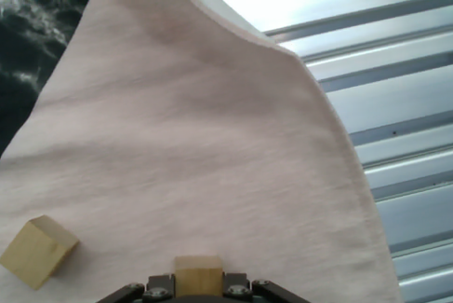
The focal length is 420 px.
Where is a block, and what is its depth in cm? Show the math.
Location: (44, 242)
Endpoints: (17, 277), (58, 224)
Span in pixels = √((58 − 17)² + (277 − 224)²) = 67 px
Physical span ≈ 4.0 cm
Distance from the camera = focal length × physical span ÷ span in pixels = 420 × 4.0 ÷ 67 = 25.1 cm
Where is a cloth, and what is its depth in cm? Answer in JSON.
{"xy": [179, 153], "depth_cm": 27.9}
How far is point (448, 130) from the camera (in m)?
0.288
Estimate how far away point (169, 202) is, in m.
0.279
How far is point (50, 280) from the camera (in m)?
0.278
